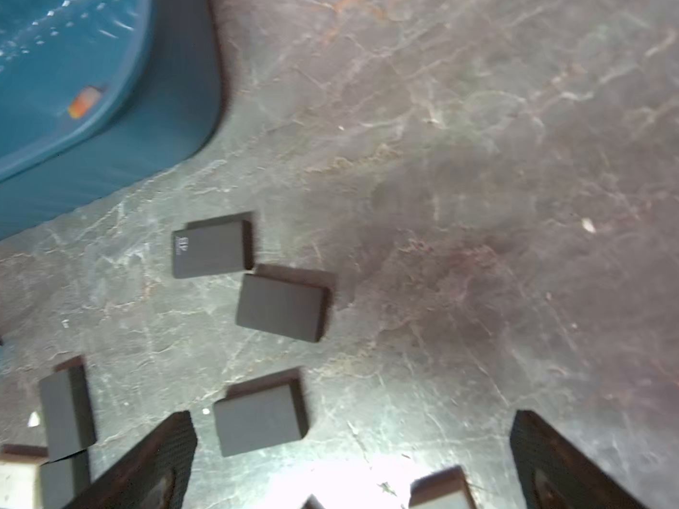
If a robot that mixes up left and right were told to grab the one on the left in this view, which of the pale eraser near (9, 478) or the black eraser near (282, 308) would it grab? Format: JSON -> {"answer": "the black eraser"}
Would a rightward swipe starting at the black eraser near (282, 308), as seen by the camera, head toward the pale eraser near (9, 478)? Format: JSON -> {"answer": "no"}
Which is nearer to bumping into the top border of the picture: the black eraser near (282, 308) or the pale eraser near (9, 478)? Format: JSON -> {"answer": "the black eraser"}
